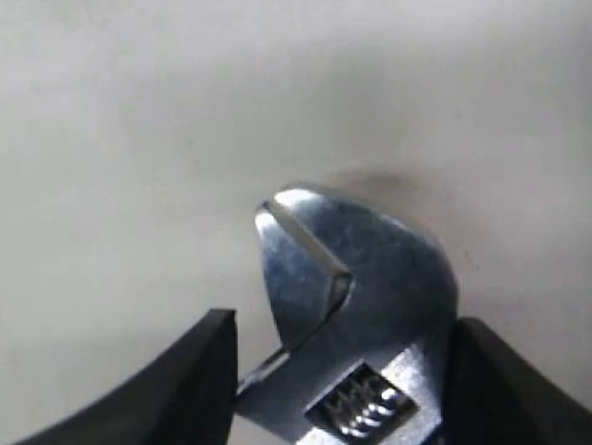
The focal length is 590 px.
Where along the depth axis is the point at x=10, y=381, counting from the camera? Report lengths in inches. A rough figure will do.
About 6 inches
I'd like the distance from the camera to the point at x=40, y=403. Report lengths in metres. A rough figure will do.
About 0.16 metres
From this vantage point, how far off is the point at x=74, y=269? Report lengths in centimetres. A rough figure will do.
About 15 centimetres
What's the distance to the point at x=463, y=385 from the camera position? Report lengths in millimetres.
About 106 millimetres
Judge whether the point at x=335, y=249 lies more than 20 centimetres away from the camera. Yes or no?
No
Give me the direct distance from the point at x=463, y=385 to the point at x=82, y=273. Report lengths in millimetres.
About 93 millimetres
